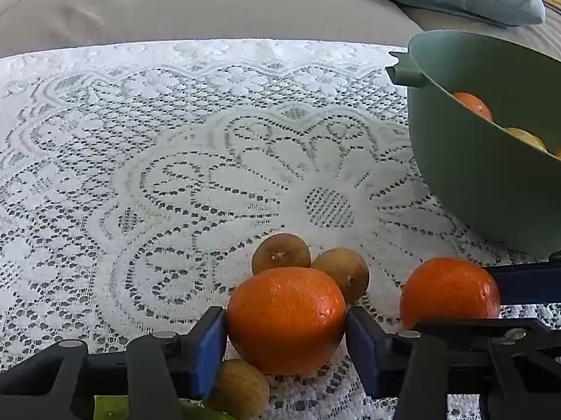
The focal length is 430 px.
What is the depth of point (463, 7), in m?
0.63
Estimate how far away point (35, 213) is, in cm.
21.6
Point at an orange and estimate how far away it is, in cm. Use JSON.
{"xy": [287, 315], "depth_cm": 13.6}
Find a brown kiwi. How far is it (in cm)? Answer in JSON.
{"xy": [283, 249], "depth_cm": 18.8}
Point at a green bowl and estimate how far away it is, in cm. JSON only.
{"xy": [517, 195], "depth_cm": 18.7}
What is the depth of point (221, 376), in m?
0.14
